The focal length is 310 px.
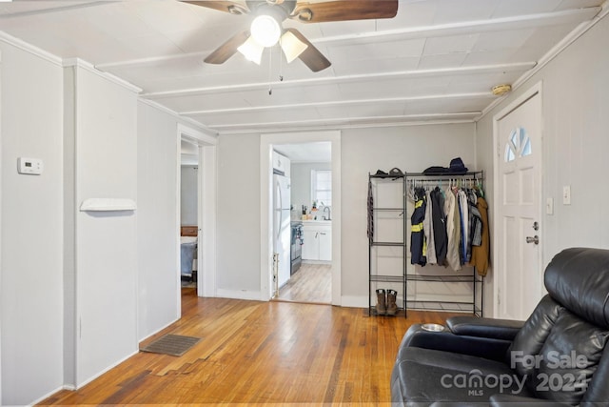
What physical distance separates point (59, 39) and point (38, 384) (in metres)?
2.16

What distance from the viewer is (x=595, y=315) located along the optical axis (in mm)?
1191

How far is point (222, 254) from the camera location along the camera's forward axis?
423 centimetres

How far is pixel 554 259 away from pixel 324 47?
1721 millimetres

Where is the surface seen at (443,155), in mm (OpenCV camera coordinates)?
(1660, -566, 3705)

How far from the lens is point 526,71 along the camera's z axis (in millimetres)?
2281

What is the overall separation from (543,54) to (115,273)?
3.44 meters

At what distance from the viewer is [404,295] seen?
3529 millimetres

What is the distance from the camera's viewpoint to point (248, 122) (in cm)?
372

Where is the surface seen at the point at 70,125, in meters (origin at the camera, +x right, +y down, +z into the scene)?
(-1.62, -0.54, 2.16)

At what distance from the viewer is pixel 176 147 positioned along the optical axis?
3.40 meters

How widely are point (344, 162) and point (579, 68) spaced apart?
240cm

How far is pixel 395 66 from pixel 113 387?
2.99 metres

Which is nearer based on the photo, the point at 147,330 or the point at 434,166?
the point at 147,330

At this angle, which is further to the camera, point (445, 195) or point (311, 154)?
point (311, 154)

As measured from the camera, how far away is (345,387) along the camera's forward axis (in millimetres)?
2146

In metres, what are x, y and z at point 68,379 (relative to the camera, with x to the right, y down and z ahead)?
(-1.62, 1.21, 2.15)

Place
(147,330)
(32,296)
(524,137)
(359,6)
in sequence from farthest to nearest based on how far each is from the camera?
(147,330) → (524,137) → (32,296) → (359,6)

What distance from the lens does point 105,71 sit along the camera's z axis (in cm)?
233

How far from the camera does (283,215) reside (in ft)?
15.6

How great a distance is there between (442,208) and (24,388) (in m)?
3.73

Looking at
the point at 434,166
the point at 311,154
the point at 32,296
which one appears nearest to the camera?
the point at 32,296
